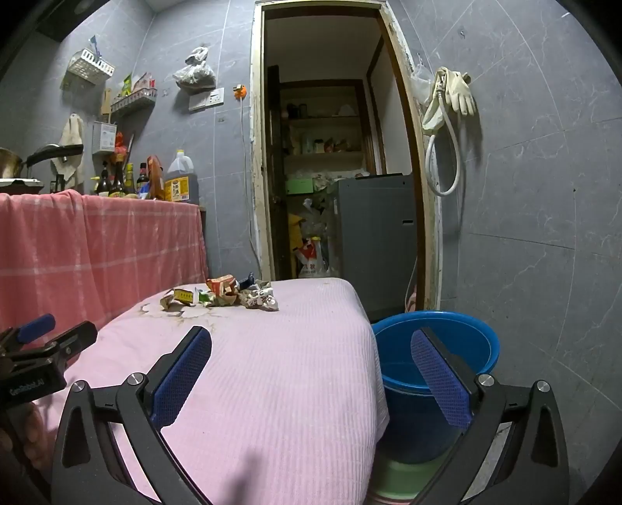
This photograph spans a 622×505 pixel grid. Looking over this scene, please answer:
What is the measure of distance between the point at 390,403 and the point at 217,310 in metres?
0.306

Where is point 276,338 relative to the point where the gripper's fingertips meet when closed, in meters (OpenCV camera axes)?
(-0.040, 0.059, 0.144)

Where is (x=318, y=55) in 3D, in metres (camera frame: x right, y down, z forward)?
(0.081, -1.744, 1.493)

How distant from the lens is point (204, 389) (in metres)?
0.176

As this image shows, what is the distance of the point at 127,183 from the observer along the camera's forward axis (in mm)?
764

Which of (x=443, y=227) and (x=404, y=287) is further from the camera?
(x=404, y=287)

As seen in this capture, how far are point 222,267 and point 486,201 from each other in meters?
1.061

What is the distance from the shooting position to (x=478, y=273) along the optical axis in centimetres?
76.5

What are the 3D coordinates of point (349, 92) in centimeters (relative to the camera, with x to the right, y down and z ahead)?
(41.1, -169.0, 196.6)

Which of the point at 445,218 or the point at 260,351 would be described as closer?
the point at 260,351

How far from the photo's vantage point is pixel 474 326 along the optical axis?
1.289 feet

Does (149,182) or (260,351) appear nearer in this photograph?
(260,351)

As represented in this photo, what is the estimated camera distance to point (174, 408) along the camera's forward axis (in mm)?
68

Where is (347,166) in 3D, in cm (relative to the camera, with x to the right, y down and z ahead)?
(36.8, -87.8, 212.0)

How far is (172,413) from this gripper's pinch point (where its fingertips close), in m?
0.086

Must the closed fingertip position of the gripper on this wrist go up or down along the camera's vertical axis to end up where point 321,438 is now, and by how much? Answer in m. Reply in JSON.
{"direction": "down", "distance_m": 0.105}

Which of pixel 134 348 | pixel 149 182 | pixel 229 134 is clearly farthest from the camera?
pixel 229 134

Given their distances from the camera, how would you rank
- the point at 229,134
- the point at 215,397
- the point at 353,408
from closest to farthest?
the point at 215,397
the point at 353,408
the point at 229,134

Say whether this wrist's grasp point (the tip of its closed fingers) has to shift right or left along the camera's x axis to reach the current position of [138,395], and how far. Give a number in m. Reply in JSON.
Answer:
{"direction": "left", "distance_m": 0.058}

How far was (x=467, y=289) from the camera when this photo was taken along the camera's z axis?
84.7 cm

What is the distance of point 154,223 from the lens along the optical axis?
1.788ft

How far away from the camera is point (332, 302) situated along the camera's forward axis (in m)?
0.384

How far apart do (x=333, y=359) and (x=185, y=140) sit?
1.039 meters

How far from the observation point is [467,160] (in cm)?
74.2

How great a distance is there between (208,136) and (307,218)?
3.804 feet

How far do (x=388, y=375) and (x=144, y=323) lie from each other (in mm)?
523

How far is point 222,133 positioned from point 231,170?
0.575ft
